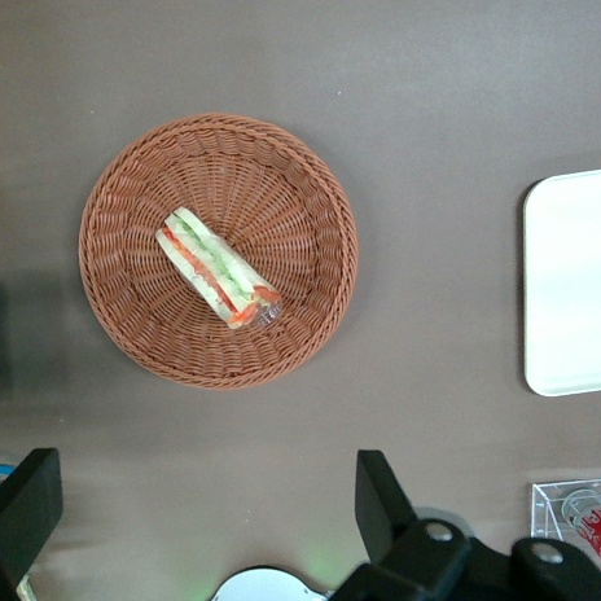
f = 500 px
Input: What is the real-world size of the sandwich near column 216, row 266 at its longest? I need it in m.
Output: About 0.162 m
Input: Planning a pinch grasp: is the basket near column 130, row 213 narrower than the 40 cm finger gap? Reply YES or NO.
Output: YES
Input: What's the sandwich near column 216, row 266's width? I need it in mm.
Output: About 53 mm
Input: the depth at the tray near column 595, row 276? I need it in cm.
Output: About 57.6 cm
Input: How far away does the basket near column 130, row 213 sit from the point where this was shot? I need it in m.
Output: About 0.557 m
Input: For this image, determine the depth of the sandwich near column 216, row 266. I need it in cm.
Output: About 48.7 cm
